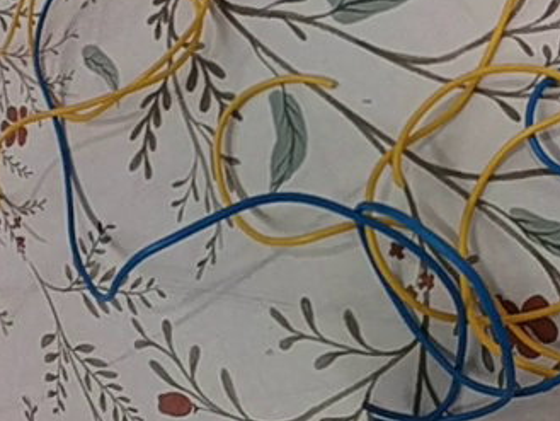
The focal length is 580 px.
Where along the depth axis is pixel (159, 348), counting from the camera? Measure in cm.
about 15.5 cm
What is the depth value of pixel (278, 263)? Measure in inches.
about 5.7 in
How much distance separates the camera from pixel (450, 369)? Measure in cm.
about 12.4 cm
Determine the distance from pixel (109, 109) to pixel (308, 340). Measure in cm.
about 8.7 cm
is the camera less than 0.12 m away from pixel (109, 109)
no
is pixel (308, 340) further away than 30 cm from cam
no
